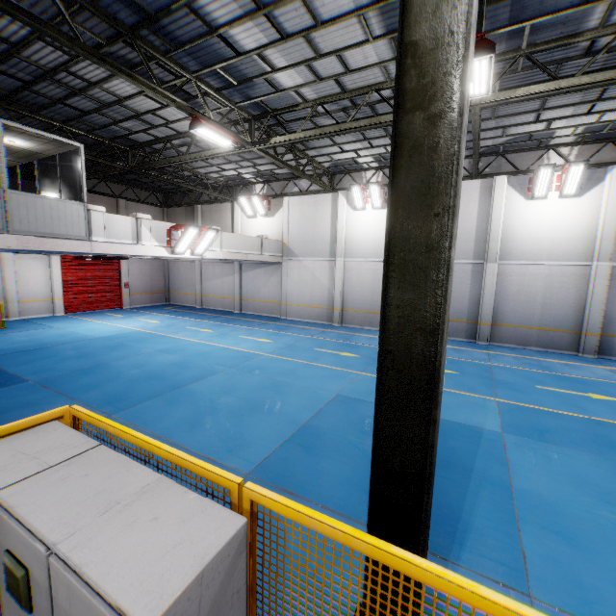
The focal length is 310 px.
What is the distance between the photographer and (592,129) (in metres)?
12.0

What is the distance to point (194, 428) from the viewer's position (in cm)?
670

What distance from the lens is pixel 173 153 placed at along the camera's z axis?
52.6 feet

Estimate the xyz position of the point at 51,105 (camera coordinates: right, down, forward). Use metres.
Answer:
(-9.36, -7.40, 11.24)

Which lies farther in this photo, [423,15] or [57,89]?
[57,89]

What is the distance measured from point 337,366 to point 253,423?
487 centimetres

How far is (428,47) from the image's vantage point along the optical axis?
191cm

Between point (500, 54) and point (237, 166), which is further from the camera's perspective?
point (237, 166)

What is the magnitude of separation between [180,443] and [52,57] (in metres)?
11.1

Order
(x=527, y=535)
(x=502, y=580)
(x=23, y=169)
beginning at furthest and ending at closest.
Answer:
1. (x=23, y=169)
2. (x=527, y=535)
3. (x=502, y=580)

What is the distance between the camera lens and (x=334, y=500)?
475 cm

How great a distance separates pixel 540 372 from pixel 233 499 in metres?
12.9

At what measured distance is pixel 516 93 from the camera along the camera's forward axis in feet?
25.8

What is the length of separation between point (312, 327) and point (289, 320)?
251cm

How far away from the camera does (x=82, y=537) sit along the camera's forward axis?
153 centimetres

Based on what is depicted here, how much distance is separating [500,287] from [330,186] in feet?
35.0

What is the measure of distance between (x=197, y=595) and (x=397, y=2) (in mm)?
9642

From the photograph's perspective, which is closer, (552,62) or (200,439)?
(200,439)

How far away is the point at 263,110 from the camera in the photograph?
11266 millimetres

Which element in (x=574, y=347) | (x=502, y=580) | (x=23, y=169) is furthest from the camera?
(x=23, y=169)

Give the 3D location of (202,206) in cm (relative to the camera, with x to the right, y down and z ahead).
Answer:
(-812, -782, 2372)

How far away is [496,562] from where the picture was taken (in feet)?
12.5

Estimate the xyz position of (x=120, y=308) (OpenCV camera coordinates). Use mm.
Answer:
(-14113, 36, 23219)
